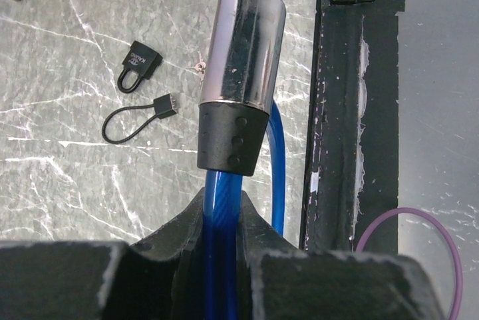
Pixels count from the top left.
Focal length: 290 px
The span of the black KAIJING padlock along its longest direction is 8.7 cm.
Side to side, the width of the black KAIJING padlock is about 5.4 cm.
